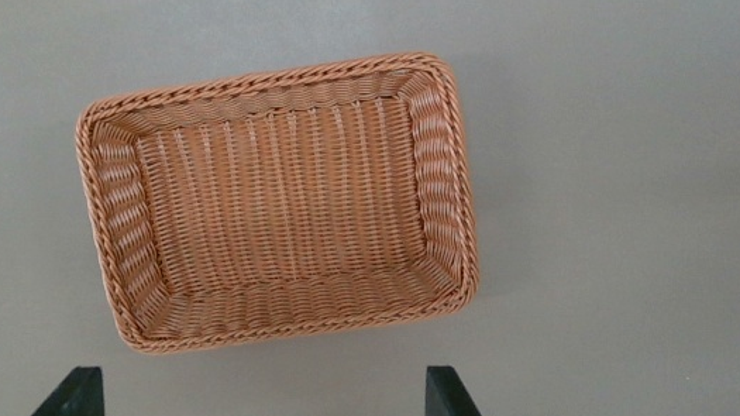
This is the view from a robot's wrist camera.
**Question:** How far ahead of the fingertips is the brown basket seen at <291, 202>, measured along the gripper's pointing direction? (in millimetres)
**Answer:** Looks like 392 mm.

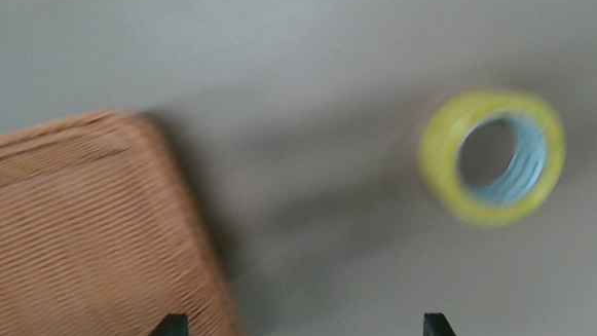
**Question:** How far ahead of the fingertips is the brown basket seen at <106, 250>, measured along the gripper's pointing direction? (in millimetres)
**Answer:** Looks like 193 mm.

